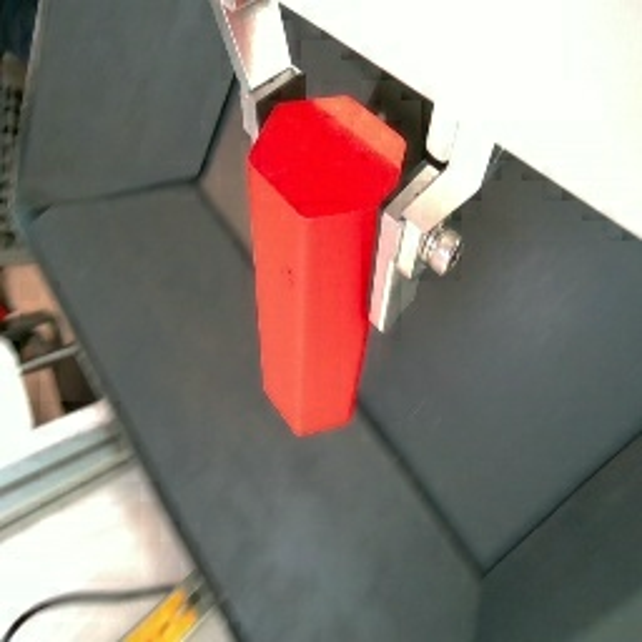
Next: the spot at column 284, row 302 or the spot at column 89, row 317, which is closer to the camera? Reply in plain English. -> Of the spot at column 284, row 302 and the spot at column 89, row 317, nearest the camera position is the spot at column 284, row 302.
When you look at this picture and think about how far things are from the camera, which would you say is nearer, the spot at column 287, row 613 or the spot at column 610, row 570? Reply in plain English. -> The nearer to the camera, of the spot at column 287, row 613 and the spot at column 610, row 570, is the spot at column 610, row 570.
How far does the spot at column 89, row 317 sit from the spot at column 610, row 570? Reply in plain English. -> The direct distance between the spot at column 610, row 570 and the spot at column 89, row 317 works out to 552 millimetres.
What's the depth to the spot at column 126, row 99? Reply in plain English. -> The range from the camera to the spot at column 126, row 99 is 480 millimetres.
